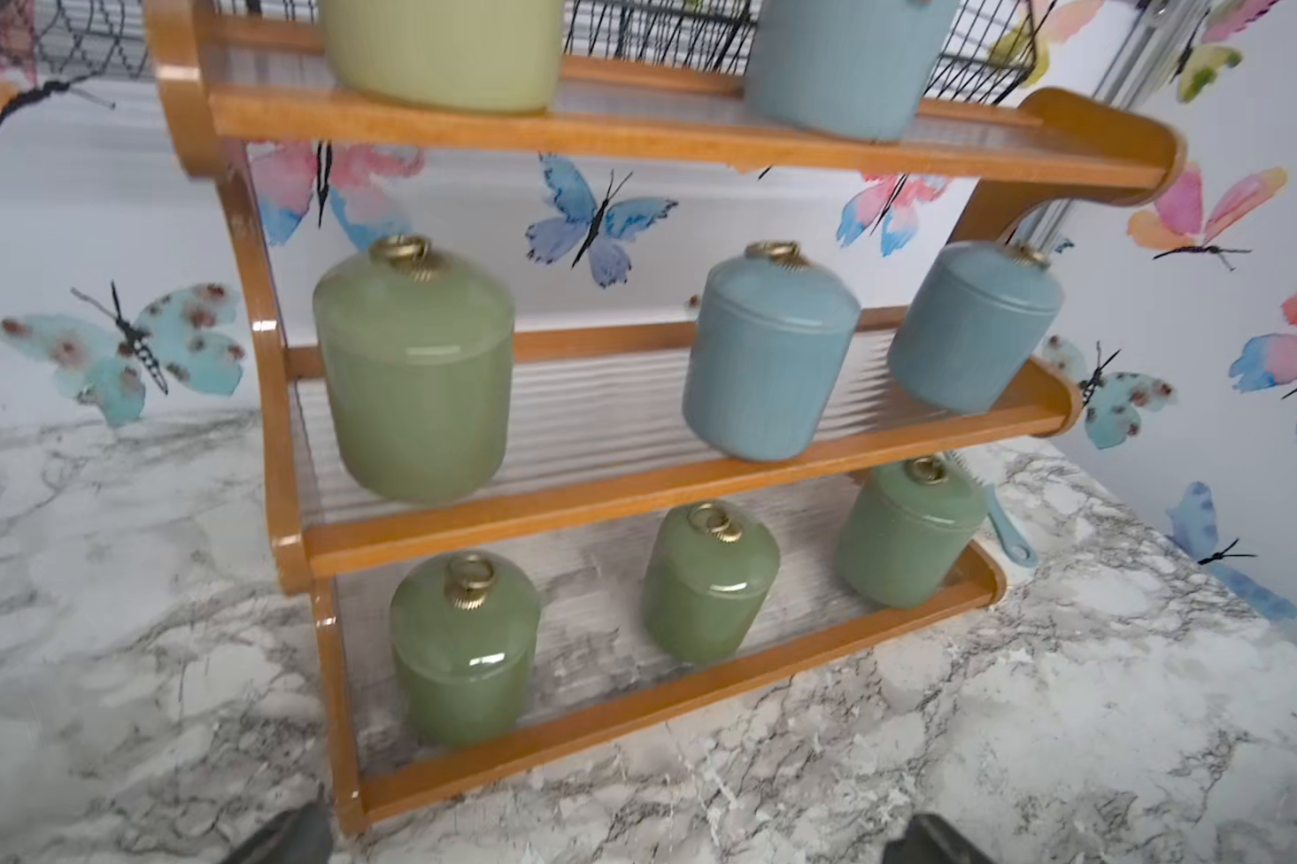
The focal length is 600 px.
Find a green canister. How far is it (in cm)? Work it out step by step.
Pixel: (714, 562)
Endpoints: (668, 651), (739, 509)
Apparent span = sqrt((739 - 668)**2 + (651 - 509)**2) = 159 px
Real span ~ 9.5 cm
Depth = focal length * real span / apparent span = 600 * 9.5 / 159 = 35.8 cm
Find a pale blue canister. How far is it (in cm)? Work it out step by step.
Pixel: (856, 16)
Endpoints: (762, 10), (939, 54)
Apparent span = sqrt((939 - 762)**2 + (54 - 10)**2) = 182 px
Real span ~ 7.5 cm
Depth = focal length * real span / apparent span = 600 * 7.5 / 182 = 24.7 cm
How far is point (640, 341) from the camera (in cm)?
38.2
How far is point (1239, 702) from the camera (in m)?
0.468
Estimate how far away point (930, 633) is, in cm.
46.3
